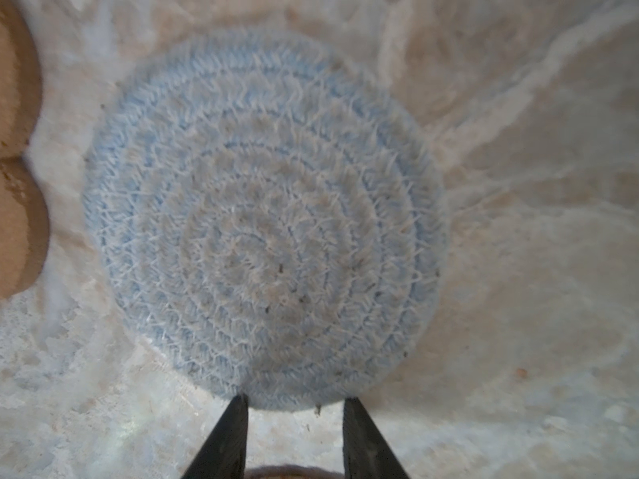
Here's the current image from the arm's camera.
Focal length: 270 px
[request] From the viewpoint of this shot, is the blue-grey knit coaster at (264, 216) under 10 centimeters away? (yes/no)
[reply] yes
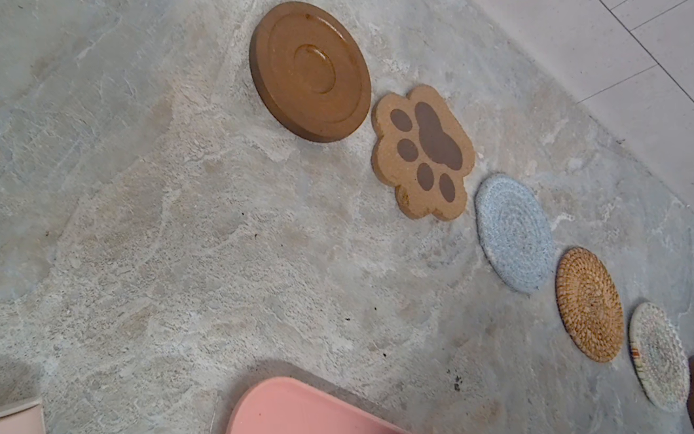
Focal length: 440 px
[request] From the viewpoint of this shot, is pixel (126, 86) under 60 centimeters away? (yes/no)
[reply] yes
